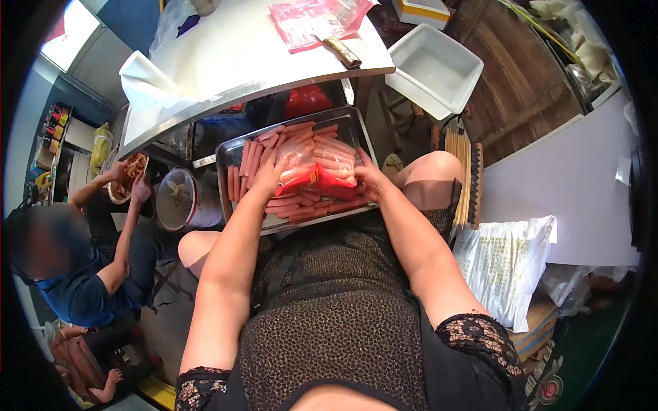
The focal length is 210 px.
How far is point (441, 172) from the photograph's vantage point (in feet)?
1.28

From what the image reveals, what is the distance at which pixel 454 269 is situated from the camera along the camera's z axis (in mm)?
281

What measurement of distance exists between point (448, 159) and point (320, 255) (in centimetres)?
35.2

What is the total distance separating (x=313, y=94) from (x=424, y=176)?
1.775 ft

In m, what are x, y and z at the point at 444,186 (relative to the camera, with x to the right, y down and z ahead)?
(0.250, -0.027, 0.396)

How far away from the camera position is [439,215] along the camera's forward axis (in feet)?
1.31

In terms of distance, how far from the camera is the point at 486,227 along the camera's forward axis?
616mm

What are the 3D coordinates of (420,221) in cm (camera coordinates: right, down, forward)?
(17.9, 4.2, 36.9)

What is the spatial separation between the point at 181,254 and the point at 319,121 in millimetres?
548

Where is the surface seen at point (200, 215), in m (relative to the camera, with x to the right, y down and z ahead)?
(-0.498, 0.067, 0.728)

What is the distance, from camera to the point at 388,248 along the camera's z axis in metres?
0.45

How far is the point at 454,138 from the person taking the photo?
62.4 cm

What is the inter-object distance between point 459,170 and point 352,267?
12.30 inches

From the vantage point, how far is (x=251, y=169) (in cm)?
61.7

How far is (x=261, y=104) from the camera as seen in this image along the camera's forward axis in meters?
0.89

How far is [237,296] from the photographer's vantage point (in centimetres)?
28.0

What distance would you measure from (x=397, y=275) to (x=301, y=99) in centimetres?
68.4
